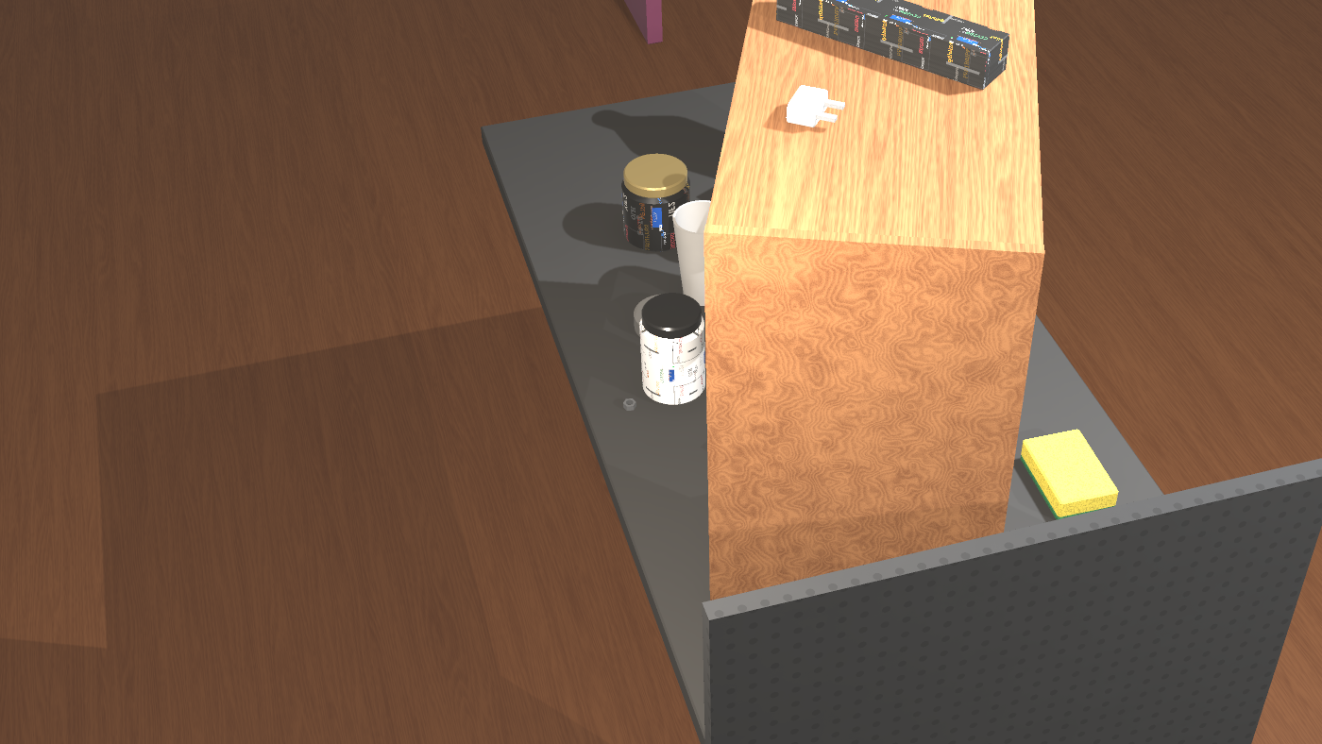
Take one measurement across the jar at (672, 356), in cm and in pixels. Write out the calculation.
Actual size ≈ 12.6 cm
Opposite edges: (670, 293), (674, 404)
Apparent size = √((674 − 670)² + (404 − 293)²) = 111 px
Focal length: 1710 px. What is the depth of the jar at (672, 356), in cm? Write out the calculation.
Depth = focal length × actual size ÷ apparent size = 1710 × 12.6 ÷ 111 = 194.1 cm
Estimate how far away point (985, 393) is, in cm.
148.0
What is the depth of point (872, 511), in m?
1.594
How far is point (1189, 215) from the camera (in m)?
3.660
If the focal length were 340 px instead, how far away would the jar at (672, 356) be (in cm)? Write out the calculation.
Depth = focal length × actual size ÷ apparent size = 340 × 12.6 ÷ 111 = 38.6 cm
